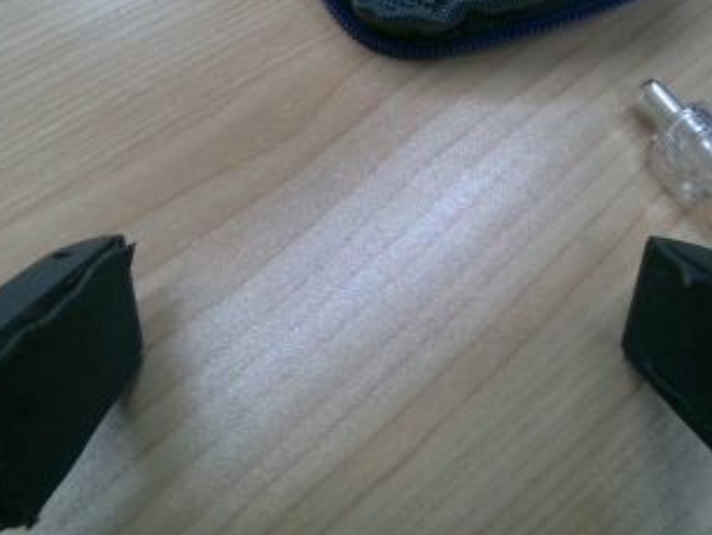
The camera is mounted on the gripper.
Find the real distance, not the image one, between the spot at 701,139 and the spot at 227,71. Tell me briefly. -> Close to 11 centimeters.
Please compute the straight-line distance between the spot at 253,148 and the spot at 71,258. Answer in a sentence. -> It's about 5 centimeters.
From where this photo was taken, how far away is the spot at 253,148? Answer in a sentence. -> The camera is 11 centimeters from the spot at 253,148.
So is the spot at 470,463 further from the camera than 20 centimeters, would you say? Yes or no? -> No
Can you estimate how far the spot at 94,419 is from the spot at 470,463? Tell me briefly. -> Estimated: 6 centimeters.
